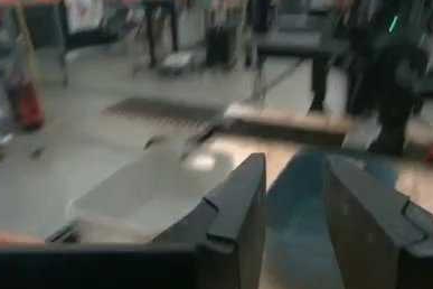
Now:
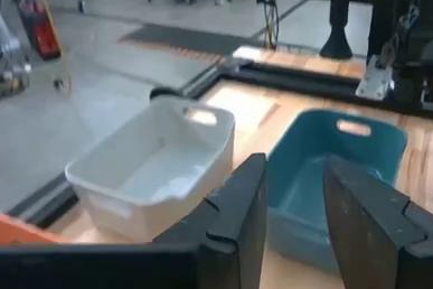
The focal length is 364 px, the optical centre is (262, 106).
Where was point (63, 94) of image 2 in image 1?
[41, 164]
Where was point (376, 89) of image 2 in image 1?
[362, 139]
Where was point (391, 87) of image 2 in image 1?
[376, 137]
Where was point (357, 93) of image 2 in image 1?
[346, 141]
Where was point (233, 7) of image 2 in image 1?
[217, 79]
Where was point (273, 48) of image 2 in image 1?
[262, 108]
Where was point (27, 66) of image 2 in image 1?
[6, 137]
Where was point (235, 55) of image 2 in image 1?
[227, 112]
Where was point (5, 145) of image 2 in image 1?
out of view
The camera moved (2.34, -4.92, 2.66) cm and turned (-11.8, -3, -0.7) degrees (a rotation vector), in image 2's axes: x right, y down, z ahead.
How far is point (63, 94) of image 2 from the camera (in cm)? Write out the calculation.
Match in image 1: (41, 164)
Lens distortion: small
Corrected for the turn = (41, 164) rotated by (11.8, 3, 0.7) degrees = (68, 85)
Shift in y = 85 - 94 = -9 px, too small to triangulate
Estimated depth ≈ 249.7 cm
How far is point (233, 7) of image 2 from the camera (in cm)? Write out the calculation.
Match in image 1: (217, 79)
Lens distortion: small
Corrected for the turn = (217, 79) rotated by (11.8, 3, 0.7) degrees = (236, 1)
Shift in y = 1 - 7 = -6 px, too small to triangulate
Estimated depth ≈ 410.1 cm
